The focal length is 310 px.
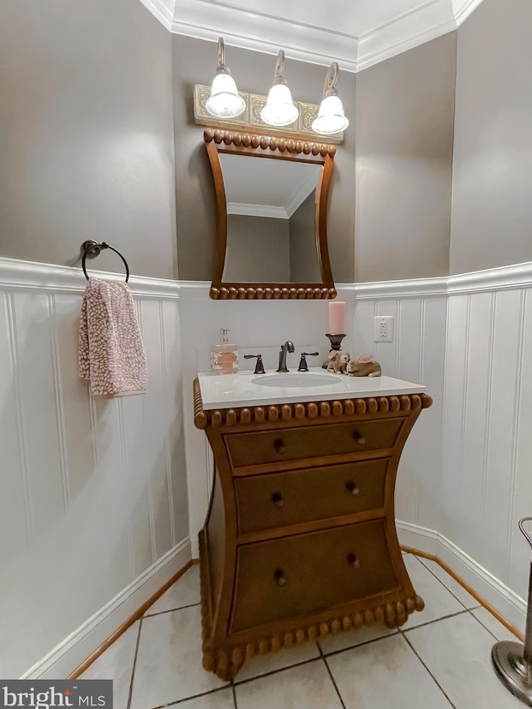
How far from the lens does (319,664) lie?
1.03 metres

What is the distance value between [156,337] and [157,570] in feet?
3.18

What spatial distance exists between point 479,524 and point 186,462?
1.26 metres

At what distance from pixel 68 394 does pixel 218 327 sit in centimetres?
67

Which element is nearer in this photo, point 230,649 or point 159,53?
point 230,649

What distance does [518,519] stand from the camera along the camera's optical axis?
1.11m

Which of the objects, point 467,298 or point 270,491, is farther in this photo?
point 467,298

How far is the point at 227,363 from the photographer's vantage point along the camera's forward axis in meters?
1.36

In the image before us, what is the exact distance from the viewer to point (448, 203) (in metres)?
1.34

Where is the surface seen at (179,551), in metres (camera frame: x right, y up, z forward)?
(-0.39, -0.89, 1.43)

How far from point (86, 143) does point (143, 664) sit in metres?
1.68

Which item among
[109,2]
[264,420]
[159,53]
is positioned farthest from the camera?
[159,53]

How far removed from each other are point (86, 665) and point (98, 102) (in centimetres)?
182

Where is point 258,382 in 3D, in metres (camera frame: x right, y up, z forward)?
(-0.03, -0.11, 1.25)

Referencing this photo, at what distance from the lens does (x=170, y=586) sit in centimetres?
137

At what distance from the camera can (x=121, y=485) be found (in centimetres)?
114

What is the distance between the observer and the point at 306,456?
3.15 feet

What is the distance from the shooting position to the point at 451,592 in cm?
130

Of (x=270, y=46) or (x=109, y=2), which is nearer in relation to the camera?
(x=109, y=2)

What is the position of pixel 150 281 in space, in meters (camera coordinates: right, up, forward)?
(-0.45, 0.29, 1.23)

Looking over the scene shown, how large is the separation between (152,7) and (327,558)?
2065 millimetres

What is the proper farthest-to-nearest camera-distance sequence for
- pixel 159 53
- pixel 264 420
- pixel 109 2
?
pixel 159 53 > pixel 109 2 > pixel 264 420

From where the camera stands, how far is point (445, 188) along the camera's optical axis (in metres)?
1.33
